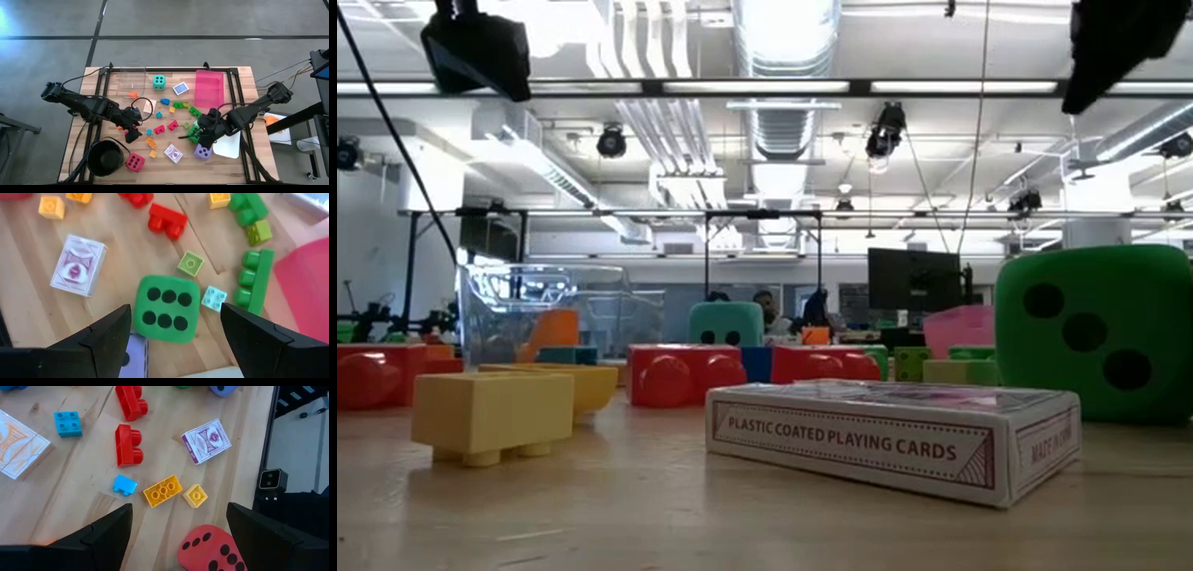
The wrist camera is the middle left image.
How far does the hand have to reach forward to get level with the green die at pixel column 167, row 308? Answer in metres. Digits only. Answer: 0.084
